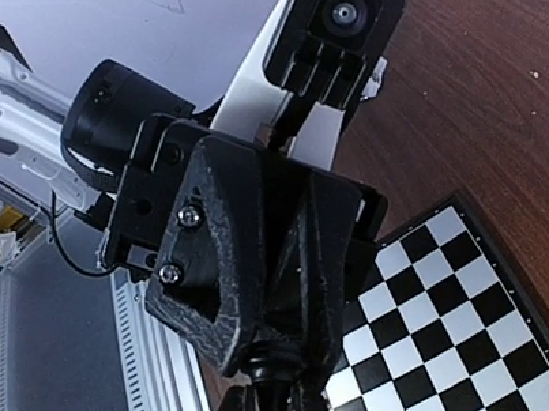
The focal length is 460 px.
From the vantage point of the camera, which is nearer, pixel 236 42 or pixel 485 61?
pixel 485 61

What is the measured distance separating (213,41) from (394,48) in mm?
324

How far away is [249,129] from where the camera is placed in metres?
0.175

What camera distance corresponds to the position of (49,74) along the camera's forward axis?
69.6 centimetres

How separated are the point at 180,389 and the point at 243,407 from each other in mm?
499

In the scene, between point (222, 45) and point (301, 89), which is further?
point (222, 45)

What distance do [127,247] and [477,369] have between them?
321mm

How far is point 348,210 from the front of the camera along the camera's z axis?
0.146 metres

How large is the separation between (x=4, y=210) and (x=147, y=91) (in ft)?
2.873

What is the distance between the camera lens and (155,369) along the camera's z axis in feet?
1.861

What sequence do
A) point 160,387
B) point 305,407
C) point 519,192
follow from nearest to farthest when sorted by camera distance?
1. point 305,407
2. point 519,192
3. point 160,387

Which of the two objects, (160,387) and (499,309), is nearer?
(499,309)

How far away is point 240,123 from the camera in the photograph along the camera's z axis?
0.175 metres

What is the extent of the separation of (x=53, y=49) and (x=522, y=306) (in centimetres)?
74.4

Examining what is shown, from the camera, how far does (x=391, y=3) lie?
135 millimetres

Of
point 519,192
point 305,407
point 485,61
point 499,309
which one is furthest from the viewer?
point 485,61

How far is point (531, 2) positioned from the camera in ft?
1.667

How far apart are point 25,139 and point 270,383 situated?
29.2cm

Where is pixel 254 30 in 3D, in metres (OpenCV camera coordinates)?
(-0.036, -0.308, 0.776)

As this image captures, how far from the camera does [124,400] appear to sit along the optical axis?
22.40 inches

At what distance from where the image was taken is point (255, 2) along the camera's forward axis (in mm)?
737

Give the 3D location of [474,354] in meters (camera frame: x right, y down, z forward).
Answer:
(0.173, 0.132, 0.364)

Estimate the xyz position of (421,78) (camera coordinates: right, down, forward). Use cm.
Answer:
(19.0, -16.1, 55.9)
